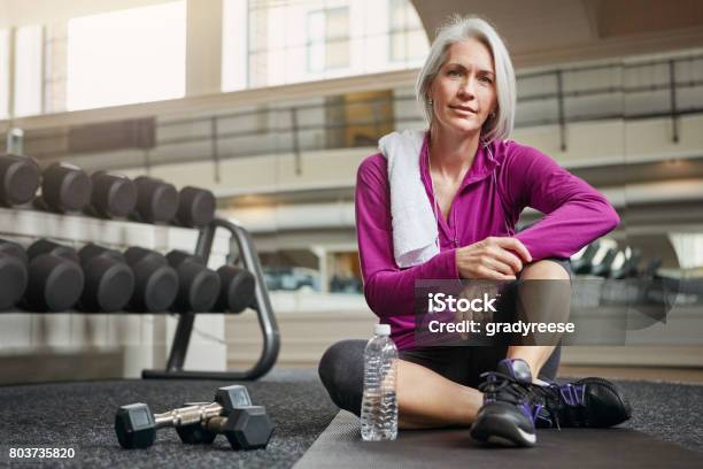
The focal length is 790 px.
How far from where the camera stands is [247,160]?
6.69 metres

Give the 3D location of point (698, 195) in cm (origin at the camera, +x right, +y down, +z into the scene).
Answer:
(198, -22, 448)

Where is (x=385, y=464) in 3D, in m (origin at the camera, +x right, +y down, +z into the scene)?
(0.05, 0.36, 1.22)

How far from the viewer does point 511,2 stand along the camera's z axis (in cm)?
402

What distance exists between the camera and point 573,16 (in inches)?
160

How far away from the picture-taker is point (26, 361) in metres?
3.15

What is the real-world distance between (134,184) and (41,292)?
0.72 metres

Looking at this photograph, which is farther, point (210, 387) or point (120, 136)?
point (120, 136)

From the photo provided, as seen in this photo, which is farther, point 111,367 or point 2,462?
point 111,367

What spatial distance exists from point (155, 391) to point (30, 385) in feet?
2.24

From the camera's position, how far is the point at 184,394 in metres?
2.56

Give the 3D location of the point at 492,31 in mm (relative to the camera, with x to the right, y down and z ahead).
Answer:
(295, -424, 1646)

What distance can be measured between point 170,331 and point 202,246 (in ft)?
1.69

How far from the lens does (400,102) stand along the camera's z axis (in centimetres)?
518

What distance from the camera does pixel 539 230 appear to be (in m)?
1.49

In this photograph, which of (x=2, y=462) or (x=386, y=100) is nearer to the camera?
(x=2, y=462)

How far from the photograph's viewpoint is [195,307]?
310cm

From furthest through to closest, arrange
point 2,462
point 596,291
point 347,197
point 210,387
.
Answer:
point 347,197 > point 596,291 > point 210,387 > point 2,462

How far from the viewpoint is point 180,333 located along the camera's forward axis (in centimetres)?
337

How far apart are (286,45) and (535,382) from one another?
149 inches

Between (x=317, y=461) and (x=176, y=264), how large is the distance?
80.4 inches

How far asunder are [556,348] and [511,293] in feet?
0.84

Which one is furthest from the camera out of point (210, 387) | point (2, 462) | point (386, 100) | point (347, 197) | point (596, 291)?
point (347, 197)
